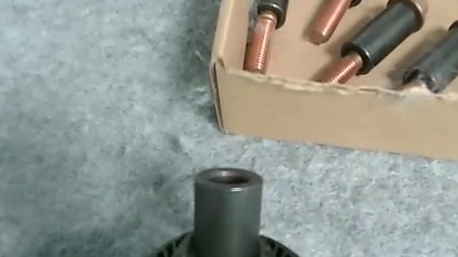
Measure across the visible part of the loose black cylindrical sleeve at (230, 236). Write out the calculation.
True size ≈ 1.8 cm
Edges: (193, 235), (259, 238)
Size in pixels = sqrt((259 - 193)^2 + (238 - 235)^2) = 66 px
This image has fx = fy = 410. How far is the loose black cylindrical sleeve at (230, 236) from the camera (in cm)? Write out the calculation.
Distance = focal length * true size / size in pixels = 410 * 1.8 / 66 = 11.2 cm
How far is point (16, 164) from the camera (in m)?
0.17
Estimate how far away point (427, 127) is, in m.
0.15
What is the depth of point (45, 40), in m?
0.20
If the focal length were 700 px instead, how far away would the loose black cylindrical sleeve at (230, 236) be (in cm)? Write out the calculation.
Distance = focal length * true size / size in pixels = 700 * 1.8 / 66 = 19.1 cm
